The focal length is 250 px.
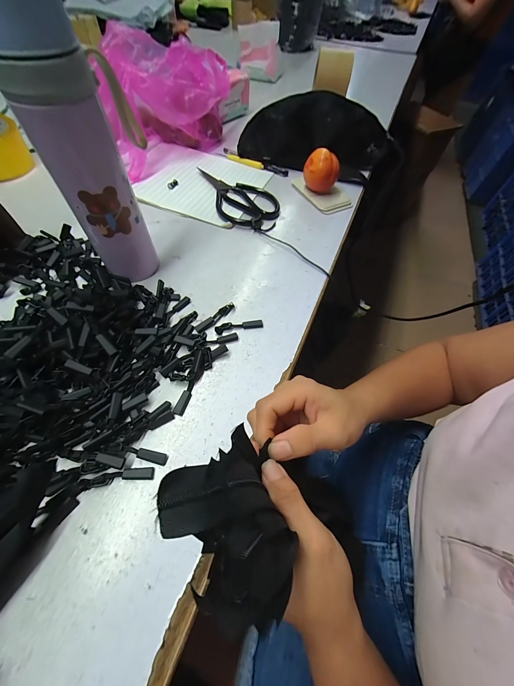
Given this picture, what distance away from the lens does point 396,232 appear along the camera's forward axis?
63.44 inches

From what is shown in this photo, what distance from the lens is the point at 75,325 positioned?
25.4cm

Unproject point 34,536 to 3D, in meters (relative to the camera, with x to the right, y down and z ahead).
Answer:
(-0.167, 0.145, 0.190)

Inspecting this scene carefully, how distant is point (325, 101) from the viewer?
1.436ft

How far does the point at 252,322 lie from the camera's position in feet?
0.98

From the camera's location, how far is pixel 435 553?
0.17 meters

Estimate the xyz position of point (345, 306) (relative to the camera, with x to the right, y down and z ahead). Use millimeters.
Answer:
(217, -90, 622)

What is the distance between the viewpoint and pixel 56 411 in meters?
0.23

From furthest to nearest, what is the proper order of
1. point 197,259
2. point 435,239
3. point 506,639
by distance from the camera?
point 435,239
point 197,259
point 506,639

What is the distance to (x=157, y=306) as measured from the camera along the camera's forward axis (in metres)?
0.30

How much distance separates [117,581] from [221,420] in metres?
0.13

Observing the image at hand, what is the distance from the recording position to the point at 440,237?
5.637 feet

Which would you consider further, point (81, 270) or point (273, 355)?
point (81, 270)

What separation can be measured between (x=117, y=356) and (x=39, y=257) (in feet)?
0.67

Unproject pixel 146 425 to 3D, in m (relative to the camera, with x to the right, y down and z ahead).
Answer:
(-0.100, 0.076, 0.230)

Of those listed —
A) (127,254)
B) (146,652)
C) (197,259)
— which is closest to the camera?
(146,652)

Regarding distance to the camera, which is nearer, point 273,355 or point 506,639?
point 506,639

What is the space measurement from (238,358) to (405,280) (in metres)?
1.67

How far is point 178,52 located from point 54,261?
398 millimetres

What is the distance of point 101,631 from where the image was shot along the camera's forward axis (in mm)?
167

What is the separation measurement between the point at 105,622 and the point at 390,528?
0.24 meters

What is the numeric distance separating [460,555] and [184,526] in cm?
17.6

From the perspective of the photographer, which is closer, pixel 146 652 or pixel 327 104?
pixel 146 652
